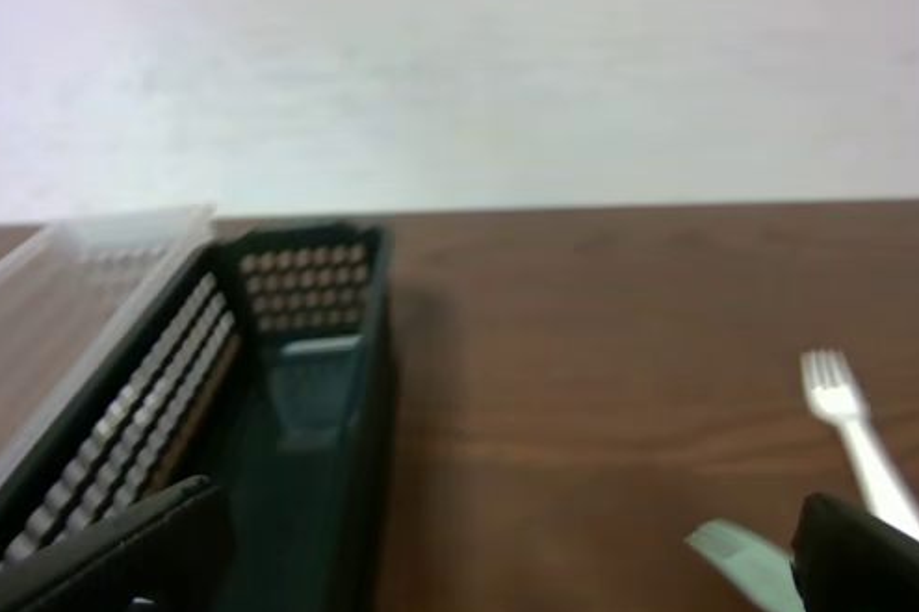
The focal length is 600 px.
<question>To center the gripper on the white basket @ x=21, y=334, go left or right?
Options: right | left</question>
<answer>left</answer>
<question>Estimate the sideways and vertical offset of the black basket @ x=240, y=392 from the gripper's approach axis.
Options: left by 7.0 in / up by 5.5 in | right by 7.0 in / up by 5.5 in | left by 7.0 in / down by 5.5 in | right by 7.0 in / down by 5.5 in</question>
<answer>left by 7.0 in / down by 5.5 in</answer>
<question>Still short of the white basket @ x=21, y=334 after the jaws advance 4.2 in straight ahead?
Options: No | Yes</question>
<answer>Yes</answer>
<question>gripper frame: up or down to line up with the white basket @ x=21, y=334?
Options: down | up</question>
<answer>down</answer>
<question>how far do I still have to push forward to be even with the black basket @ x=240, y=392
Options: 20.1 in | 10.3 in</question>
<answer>10.3 in</answer>
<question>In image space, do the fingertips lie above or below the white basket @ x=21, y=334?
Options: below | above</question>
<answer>below</answer>
